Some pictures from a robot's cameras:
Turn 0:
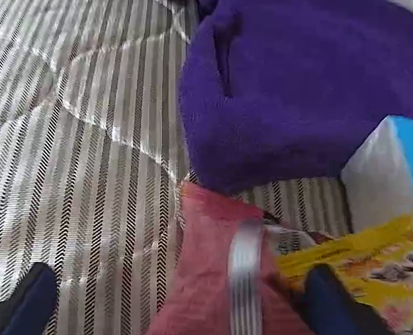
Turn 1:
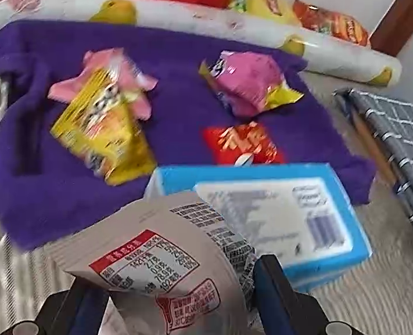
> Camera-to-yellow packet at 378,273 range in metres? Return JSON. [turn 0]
{"answer_m": 0.119}
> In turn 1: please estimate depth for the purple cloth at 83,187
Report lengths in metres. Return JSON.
{"answer_m": 0.215}
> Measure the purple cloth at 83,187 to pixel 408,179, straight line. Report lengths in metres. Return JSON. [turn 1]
{"answer_m": 0.380}
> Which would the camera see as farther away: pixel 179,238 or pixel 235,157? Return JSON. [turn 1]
{"answer": "pixel 235,157"}
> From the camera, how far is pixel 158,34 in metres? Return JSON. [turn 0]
{"answer_m": 0.246}
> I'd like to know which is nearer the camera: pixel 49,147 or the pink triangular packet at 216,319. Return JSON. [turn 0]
{"answer": "pink triangular packet at 216,319"}
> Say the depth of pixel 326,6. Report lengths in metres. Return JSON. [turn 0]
{"answer_m": 0.319}
